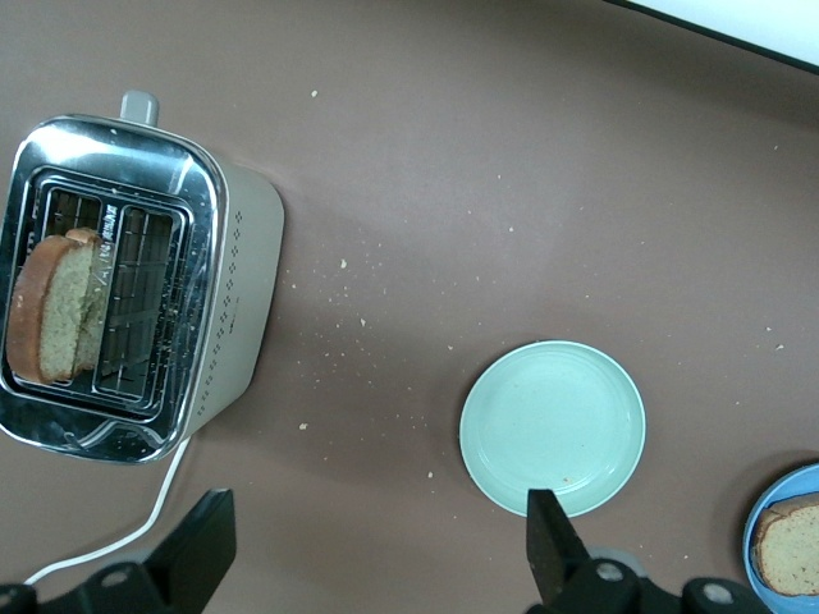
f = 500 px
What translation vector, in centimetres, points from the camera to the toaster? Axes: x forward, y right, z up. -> [34.7, -15.8, 6.2]
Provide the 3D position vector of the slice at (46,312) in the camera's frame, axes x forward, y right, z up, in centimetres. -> [31.0, -23.1, 0.0]
